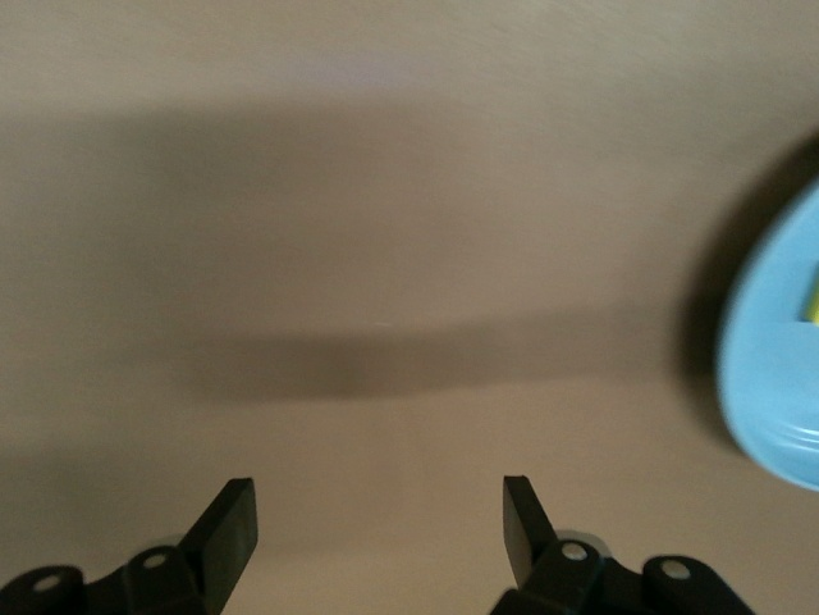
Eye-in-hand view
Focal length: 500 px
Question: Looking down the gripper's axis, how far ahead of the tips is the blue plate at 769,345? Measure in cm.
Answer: Looks like 7.2cm.

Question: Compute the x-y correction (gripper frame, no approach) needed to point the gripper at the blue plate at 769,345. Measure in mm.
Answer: It's 181mm right and 34mm up.

